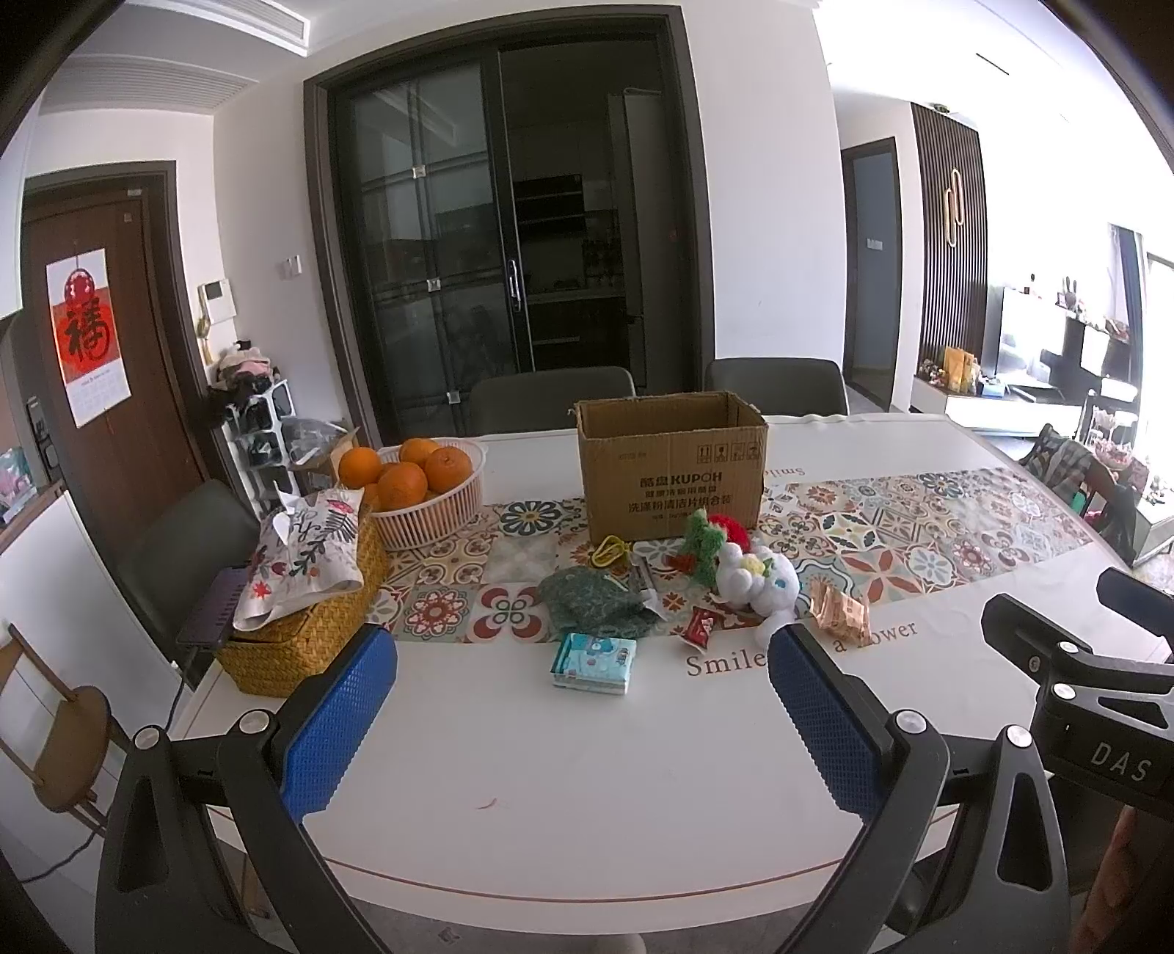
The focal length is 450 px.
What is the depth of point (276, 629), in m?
0.358
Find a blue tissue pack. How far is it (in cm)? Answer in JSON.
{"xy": [596, 664], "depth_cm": 38.9}
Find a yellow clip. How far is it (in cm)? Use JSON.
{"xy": [613, 548], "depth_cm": 55.0}
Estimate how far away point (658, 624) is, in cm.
46.1
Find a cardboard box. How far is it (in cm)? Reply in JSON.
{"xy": [654, 459], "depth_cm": 52.2}
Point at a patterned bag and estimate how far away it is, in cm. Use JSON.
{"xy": [312, 568], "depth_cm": 36.8}
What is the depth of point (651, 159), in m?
1.437
